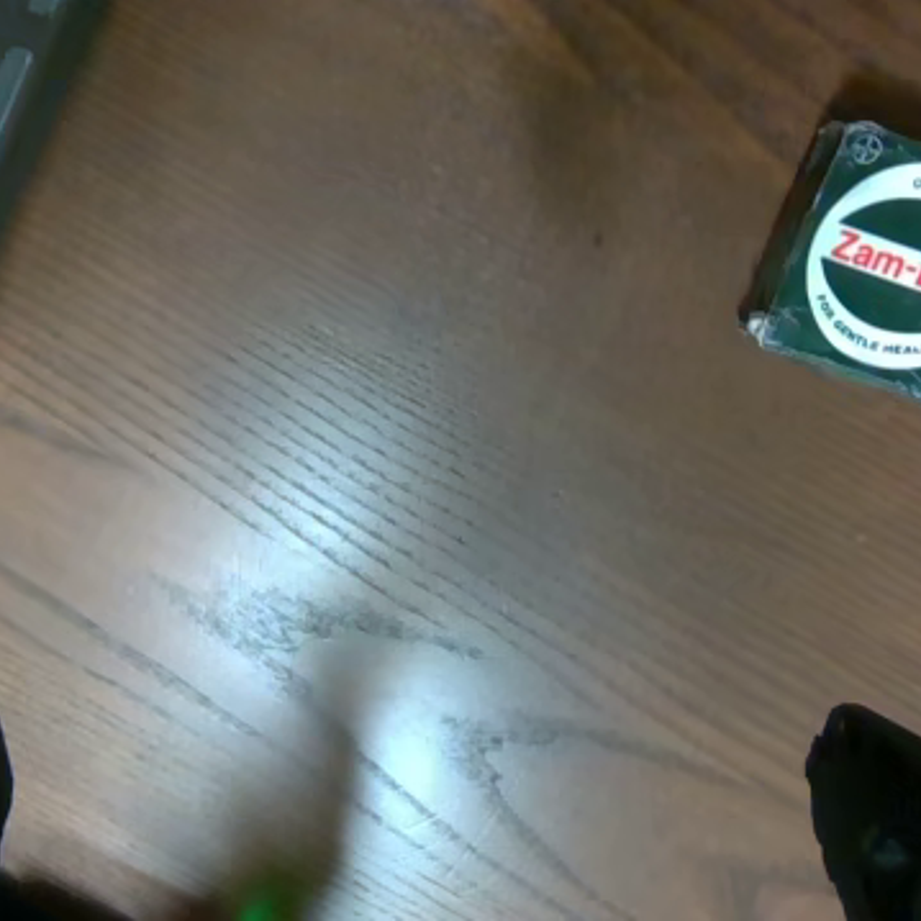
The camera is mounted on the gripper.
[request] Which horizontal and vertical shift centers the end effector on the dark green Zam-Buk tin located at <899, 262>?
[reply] right 0.138 metres and up 0.021 metres
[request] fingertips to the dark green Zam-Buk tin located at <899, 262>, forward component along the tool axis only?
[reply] 0.159 metres
